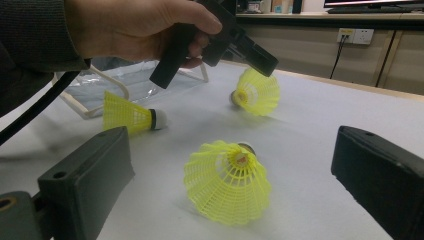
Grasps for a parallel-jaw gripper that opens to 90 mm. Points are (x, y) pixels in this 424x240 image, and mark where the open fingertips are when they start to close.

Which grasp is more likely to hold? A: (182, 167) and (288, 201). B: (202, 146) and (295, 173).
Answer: A

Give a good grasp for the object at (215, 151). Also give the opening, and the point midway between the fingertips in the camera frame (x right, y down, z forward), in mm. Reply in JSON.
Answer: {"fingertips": [[171, 177], [274, 177]], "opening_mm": 82, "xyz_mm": [9, 47, 174]}

